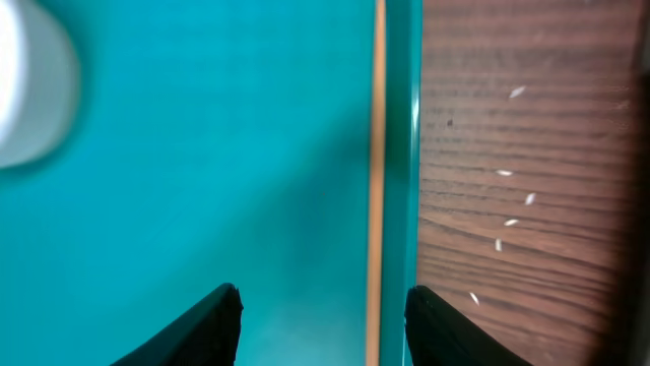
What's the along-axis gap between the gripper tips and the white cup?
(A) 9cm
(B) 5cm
A
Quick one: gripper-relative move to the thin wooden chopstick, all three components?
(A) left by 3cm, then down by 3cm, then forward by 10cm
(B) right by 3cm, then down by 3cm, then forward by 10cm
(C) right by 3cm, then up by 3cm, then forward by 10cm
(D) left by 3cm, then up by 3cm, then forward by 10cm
C
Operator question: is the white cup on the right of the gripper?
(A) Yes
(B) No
B
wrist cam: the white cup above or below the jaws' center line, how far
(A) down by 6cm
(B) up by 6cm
B
